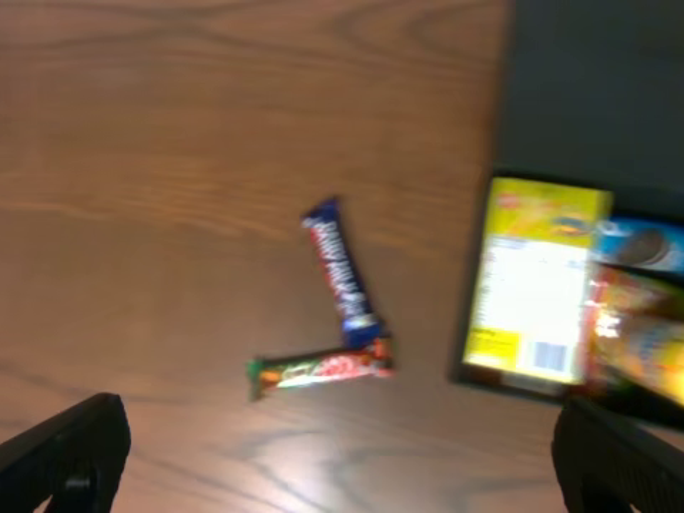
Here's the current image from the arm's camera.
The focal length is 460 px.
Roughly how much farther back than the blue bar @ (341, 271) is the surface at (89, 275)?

It's 7.4 centimeters deeper.

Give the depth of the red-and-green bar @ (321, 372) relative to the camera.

About 43.5 centimeters from the camera.

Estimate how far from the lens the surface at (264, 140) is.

It's roughly 51.5 centimeters from the lens.

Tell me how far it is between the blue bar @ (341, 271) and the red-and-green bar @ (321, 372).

That's roughly 9.8 centimeters.

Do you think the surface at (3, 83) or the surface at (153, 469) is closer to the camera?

That's the surface at (153, 469).

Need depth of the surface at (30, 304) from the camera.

It's about 53.1 centimeters away.

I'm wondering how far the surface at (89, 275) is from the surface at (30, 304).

About 8.1 centimeters apart.

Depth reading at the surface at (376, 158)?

Looks like 48.7 centimeters.

